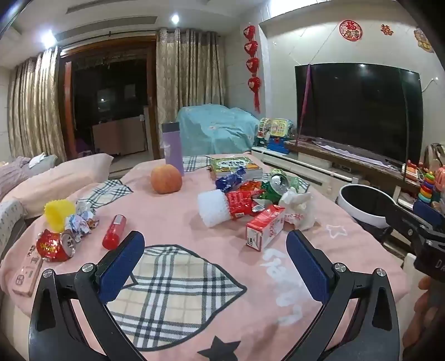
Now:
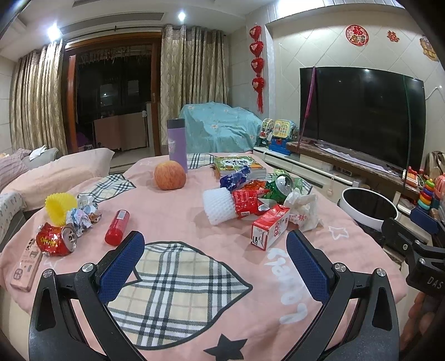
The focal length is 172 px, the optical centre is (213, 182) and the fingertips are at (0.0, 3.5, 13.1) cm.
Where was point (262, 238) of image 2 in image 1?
[257, 240]
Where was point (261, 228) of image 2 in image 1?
[255, 229]
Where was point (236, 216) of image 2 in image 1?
[231, 218]
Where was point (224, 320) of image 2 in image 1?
[218, 322]
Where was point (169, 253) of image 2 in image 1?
[164, 257]
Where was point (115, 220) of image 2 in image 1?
[112, 225]
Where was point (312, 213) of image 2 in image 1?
[308, 212]
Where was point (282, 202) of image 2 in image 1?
[278, 201]
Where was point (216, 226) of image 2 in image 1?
[212, 228]
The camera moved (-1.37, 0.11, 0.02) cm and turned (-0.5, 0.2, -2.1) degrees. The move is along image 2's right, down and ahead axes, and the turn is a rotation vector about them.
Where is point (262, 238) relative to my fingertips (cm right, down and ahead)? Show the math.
Match in image 1: (257, 240)
Lens distortion: small
With the camera's turn undone = (257, 240) rotated by (0.5, -0.2, 2.1) degrees = (254, 240)
Parallax in x = 254 - 262 = -8 px, too small to triangulate
Depth by eye ~ 26.0 cm
Right of the camera ~ 7.9 cm
Down from the camera ~ 9.2 cm
From the fingertips = (right, down, depth) - fingertips = (7.9, 9.2, 26.0) - (0.0, 3.5, 13.1) = (7.9, 5.7, 12.9) cm
Between the fingers? no
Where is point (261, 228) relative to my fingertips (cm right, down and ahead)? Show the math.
Match in image 1: (255, 229)
Lens distortion: small
With the camera's turn undone = (255, 229) rotated by (0.5, -0.2, 2.1) degrees = (253, 229)
Parallax in x = 253 - 261 = -8 px, too small to triangulate
Depth by eye ~ 25.7 cm
Right of the camera ~ 7.5 cm
Down from the camera ~ 7.2 cm
From the fingertips = (right, down, depth) - fingertips = (7.5, 7.2, 25.7) - (0.0, 3.5, 13.1) = (7.5, 3.7, 12.6) cm
Between the fingers? no
